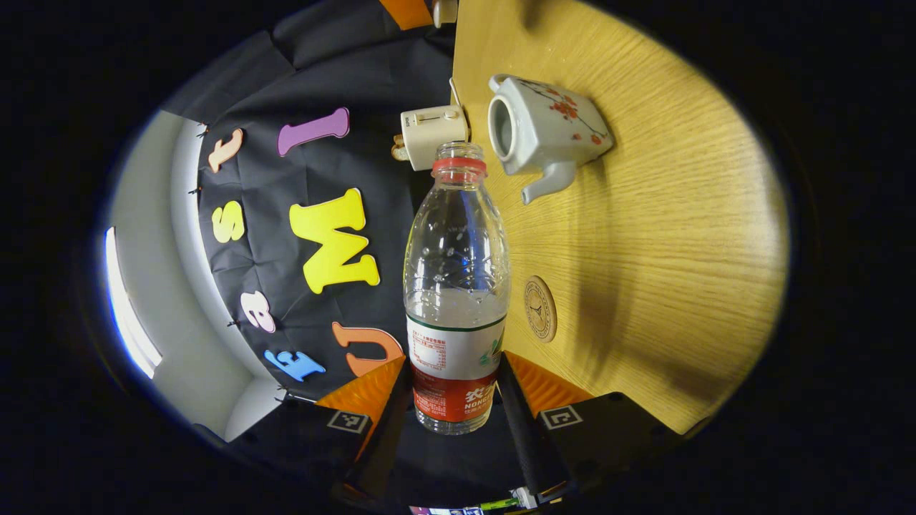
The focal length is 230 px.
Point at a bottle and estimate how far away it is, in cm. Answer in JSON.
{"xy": [456, 256], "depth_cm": 9.8}
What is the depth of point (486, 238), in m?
0.102
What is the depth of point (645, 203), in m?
0.095
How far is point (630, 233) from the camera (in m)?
0.114
